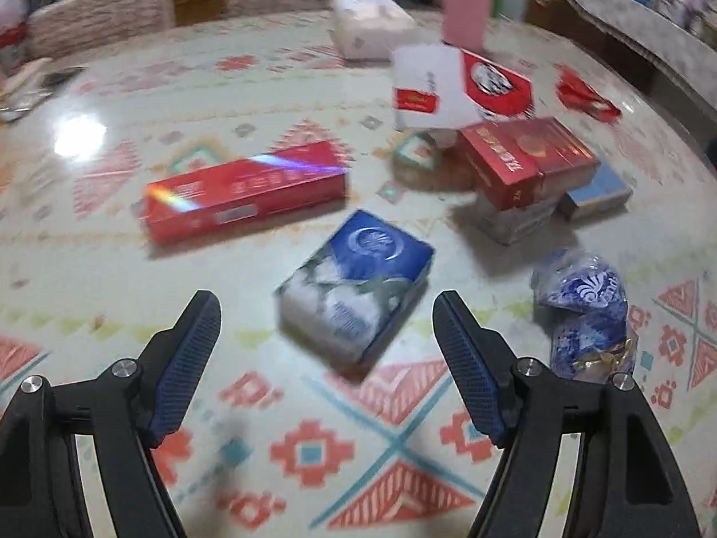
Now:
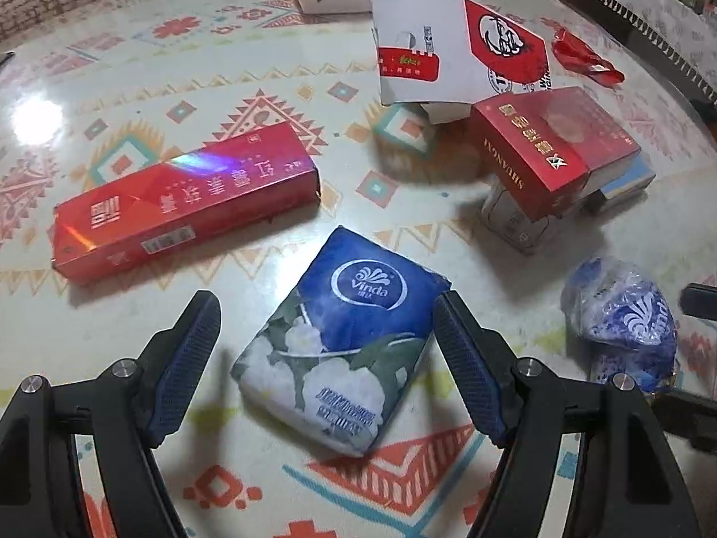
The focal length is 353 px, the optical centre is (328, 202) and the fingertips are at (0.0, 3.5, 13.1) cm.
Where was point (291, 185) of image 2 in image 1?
[327, 183]
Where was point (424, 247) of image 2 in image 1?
[421, 232]
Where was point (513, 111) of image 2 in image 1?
[487, 133]
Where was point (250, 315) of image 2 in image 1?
[292, 264]
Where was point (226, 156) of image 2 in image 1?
[280, 159]
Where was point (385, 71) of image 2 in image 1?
[398, 105]
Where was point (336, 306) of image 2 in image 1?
[350, 254]
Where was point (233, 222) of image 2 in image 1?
[284, 206]
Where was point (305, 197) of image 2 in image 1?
[337, 194]
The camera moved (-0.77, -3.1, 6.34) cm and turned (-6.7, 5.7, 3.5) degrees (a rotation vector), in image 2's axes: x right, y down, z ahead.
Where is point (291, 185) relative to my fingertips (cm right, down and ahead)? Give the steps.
Match in image 1: (327, 183)
Lens distortion: small
Corrected for the turn = (327, 183) rotated by (6.7, -5.7, -3.5) degrees = (289, 142)
Disparity in y = 142 - 185 = -43 px
Pixels from centre = 142 - 202 = -60 px
Depth = (focal length * move down - pixels from centre * move ahead) / disparity = (353 * (-3.1) - (-60) * 6.34) / (-43) = (-1094.3 - (-380.4)) / (-43) = -713.9 / (-43) = 16.6 cm
Right of the camera = (x - centre x) * depth / focal length = (291 - 328) * 16.6 / 353 = -1.7 cm
Down from the camera = (y - centre y) * depth / focal length = (185 - 202) * 16.6 / 353 = -0.8 cm
Offset = (right, down, depth) - fingertips = (-1.7, -0.8, 16.6) - (0.0, 3.5, 13.1) = (-1.7, -4.3, 3.5) cm
Between the fingers? no
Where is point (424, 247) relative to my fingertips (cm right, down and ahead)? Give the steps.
Match in image 1: (421, 232)
Lens distortion: small
Corrected for the turn = (421, 232) rotated by (6.7, -5.7, -3.5) degrees = (384, 186)
Disparity in y = 186 - 247 = -61 px
Pixels from centre = 186 - 202 = -16 px
Depth = (focal length * move down - pixels from centre * move ahead) / disparity = (353 * (-3.1) - (-16) * 6.34) / (-61) = (-1094.3 - (-101.44)) / (-61) = -992.86 / (-61) = 16.3 cm
Right of the camera ~ 4.6 cm
Down from the camera ~ 2.1 cm
Offset = (right, down, depth) - fingertips = (4.6, 2.1, 16.3) - (0.0, 3.5, 13.1) = (4.6, -1.4, 3.2) cm
Between the fingers? no
